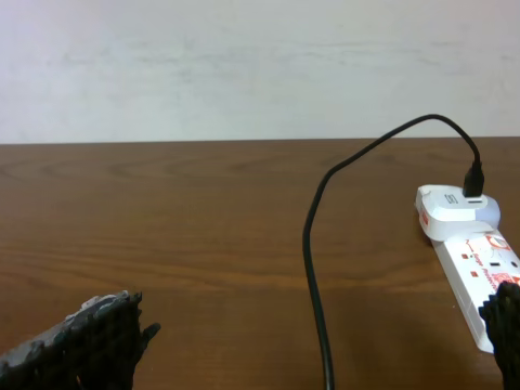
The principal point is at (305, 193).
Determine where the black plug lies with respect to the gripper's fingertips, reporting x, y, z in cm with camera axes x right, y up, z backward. (16.1, 4.3, -23.9)
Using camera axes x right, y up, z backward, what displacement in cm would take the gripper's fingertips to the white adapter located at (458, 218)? (14.4, 1.2, -23.3)
